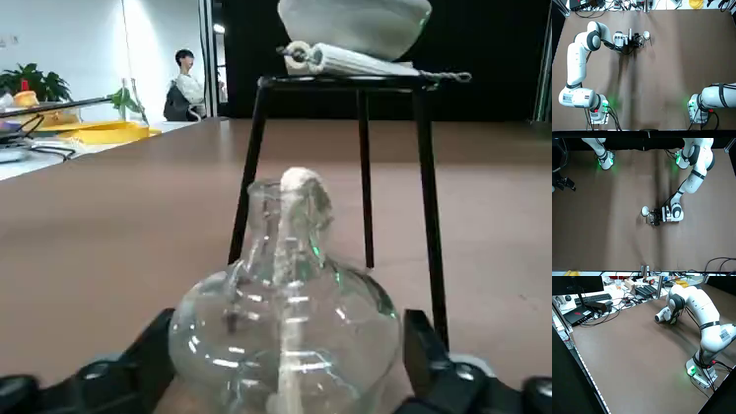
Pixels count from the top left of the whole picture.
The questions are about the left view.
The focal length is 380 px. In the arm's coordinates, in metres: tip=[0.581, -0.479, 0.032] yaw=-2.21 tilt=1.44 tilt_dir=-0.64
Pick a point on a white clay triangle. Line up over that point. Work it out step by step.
White clay triangle: pixel (345, 60)
Spot straight below the gripper: (299, 382)
Error right in the picture ≈ 0.020 m
Error up in the picture ≈ 0.011 m
Picture right, in the arm's axes = (cos(yaw), sin(yaw)) = (cos(-2.21), sin(-2.21)) = (-0.597, -0.803)
Picture up, in the arm's axes = (-sin(yaw), cos(yaw)) = (0.803, -0.597)
Move = error right × picture right + error up × picture up = 0.020 × (-0.597, -0.803) + 0.011 × (0.803, -0.597) = (-0.003, -0.023) m
Goal = tip + move = (0.581, -0.479) + (-0.003, -0.023) = (0.578, -0.502) m
Distance to move = √((-0.003)² + (-0.023)²) = 0.023 m
Already lined up (within 0.02 m)? 0.023 ≥ 0.02, so no
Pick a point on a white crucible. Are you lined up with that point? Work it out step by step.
White crucible: pixel (354, 17)
Spot straight below the gripper: (299, 382)
Error right in the picture ≈ 0.024 m
Error up in the picture ≈ 0.015 m
Picture right, in the arm's axes = (cos(yaw), sin(yaw)) = (cos(-2.21), sin(-2.21)) = (-0.597, -0.803)
Picture up, in the arm's axes = (-sin(yaw), cos(yaw)) = (0.803, -0.597)
Move = error right × picture right + error up × picture up = 0.024 × (-0.597, -0.803) + 0.015 × (0.803, -0.597) = (-0.002, -0.028) m
Goal = tip + move = (0.581, -0.479) + (-0.002, -0.028) = (0.579, -0.507) m
Distance to move = √((-0.002)² + (-0.028)²) = 0.028 m
Lined up (within 0.02 m)? 0.028 ≥ 0.02, so no
